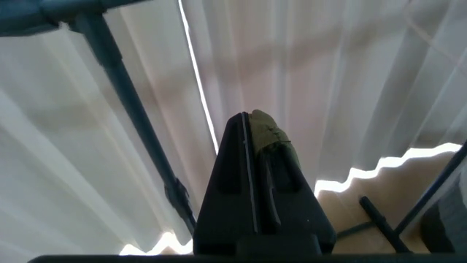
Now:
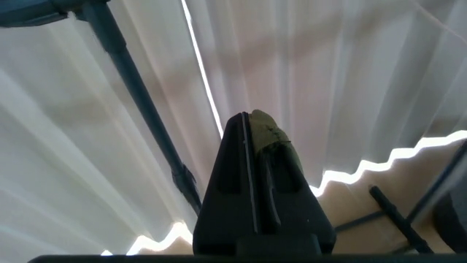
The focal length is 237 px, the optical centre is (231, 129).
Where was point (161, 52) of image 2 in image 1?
[156, 58]
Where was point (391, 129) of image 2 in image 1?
[382, 140]
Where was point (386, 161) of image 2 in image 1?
[374, 168]
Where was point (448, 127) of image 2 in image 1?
[435, 139]
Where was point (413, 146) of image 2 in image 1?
[400, 156]
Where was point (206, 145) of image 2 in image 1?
[199, 154]
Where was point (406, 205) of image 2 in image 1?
[395, 217]
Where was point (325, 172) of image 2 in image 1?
[317, 181]
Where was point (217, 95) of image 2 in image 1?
[212, 104]
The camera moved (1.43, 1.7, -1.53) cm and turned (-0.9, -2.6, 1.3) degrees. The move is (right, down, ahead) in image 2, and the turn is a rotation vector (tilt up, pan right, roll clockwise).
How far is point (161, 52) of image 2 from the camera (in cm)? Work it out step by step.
Match in image 1: (156, 58)
Lens distortion: small
With the camera's turn undone = (156, 58) rotated by (0.9, 2.6, -1.3) degrees = (166, 56)
Shift in x = 166 - 161 = 5 px, too small to triangulate
Estimated depth ≈ 55.5 cm
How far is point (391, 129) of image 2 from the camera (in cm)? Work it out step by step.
Match in image 1: (382, 140)
Lens distortion: small
With the camera's turn undone = (382, 140) rotated by (0.9, 2.6, -1.3) degrees = (398, 133)
Shift in x = 398 - 391 = 7 px, too small to triangulate
Estimated depth ≈ 102.1 cm
